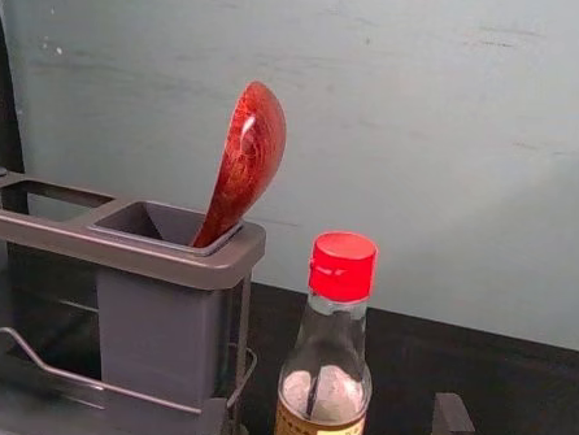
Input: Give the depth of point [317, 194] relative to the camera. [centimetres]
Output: about 82.0 cm
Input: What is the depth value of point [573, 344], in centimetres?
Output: about 79.2 cm
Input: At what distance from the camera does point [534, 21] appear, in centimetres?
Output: about 66.6 cm
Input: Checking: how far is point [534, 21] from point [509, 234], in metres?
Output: about 0.300 m
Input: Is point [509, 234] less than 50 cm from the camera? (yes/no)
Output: no
